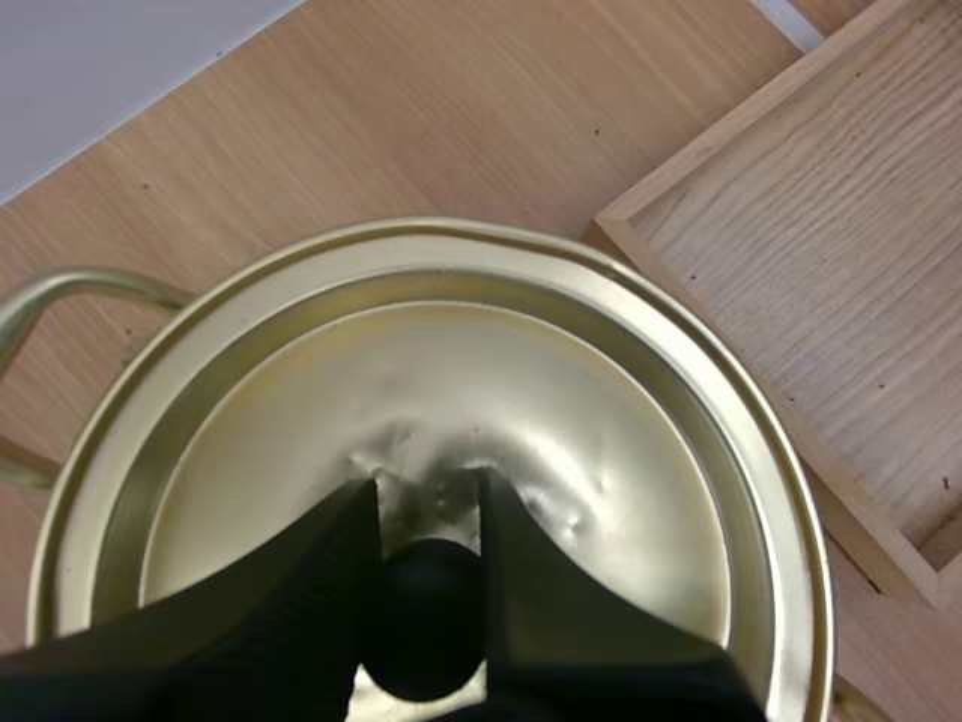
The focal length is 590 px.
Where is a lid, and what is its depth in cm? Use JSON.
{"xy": [409, 354], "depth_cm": 13.7}
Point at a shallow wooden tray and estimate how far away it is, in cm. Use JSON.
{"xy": [803, 224], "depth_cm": 21.1}
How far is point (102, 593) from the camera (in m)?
0.126
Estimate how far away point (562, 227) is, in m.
0.219
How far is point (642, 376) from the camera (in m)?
0.136
